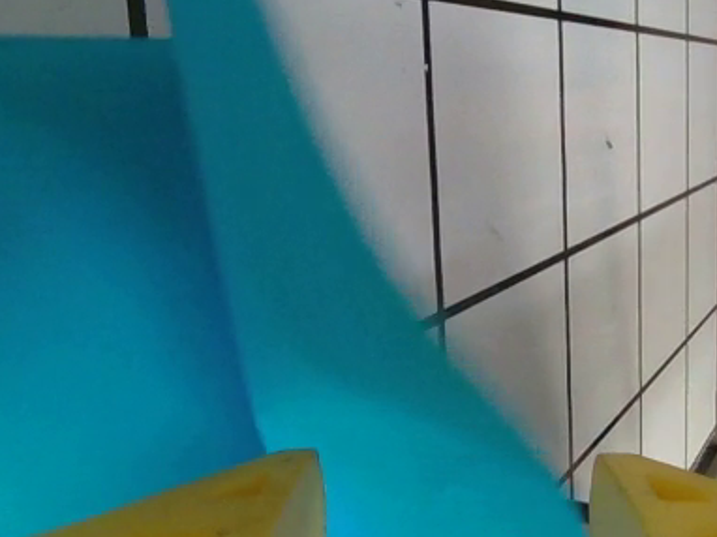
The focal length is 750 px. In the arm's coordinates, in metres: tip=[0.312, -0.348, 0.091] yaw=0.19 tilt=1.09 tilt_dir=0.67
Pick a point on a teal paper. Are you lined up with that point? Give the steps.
Teal paper: at (44, 378)
Where the gripper would land if lowered vertically: (78, 398)
Offset right in the picture ≈ -0.005 m
Offset up in the picture ≈ 0.004 m
Picture right, in the arm's axes = (cos(yaw), sin(yaw)) = (cos(0.19), sin(0.19)) = (0.982, 0.189)
Picture up, in the arm's axes = (-sin(yaw), cos(yaw)) = (-0.189, 0.982)
Move = offset right × picture right + offset up × picture up = -0.005 × (0.982, 0.189) + 0.004 × (-0.189, 0.982) = (-0.006, 0.003) m
New position = tip + move = (0.312, -0.348) + (-0.006, 0.003) = (0.306, -0.345) m
Distance to move = √((-0.006)² + 0.003²) = 0.007 m
Lined up (within 0.02 m)? 0.007 < 0.02, so yes
